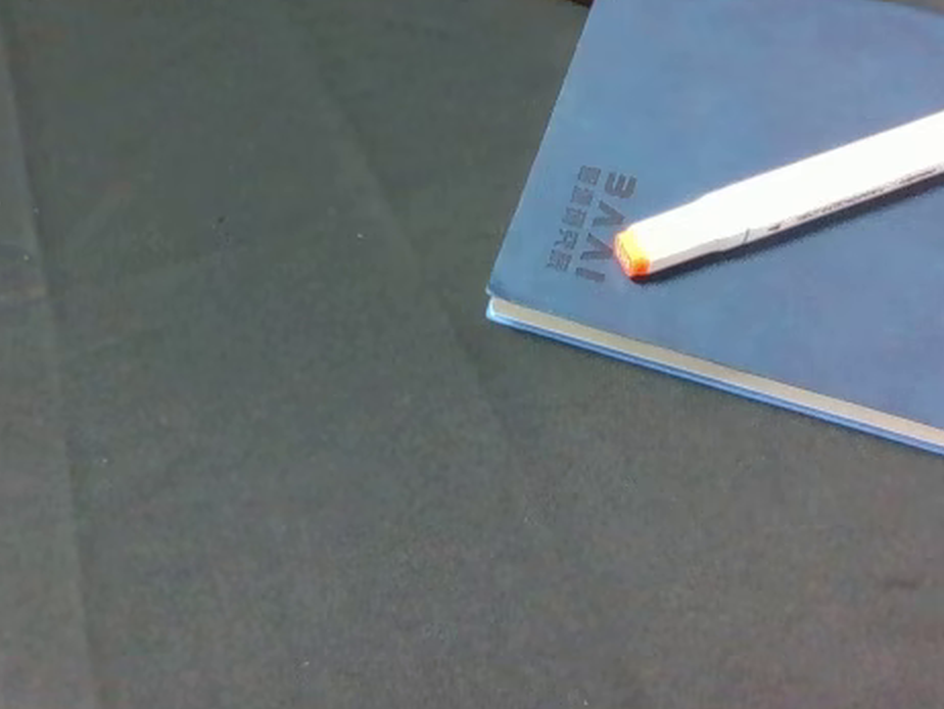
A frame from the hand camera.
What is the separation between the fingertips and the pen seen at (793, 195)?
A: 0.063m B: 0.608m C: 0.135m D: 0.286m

D: 0.286m

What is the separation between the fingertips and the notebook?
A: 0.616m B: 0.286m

B: 0.286m

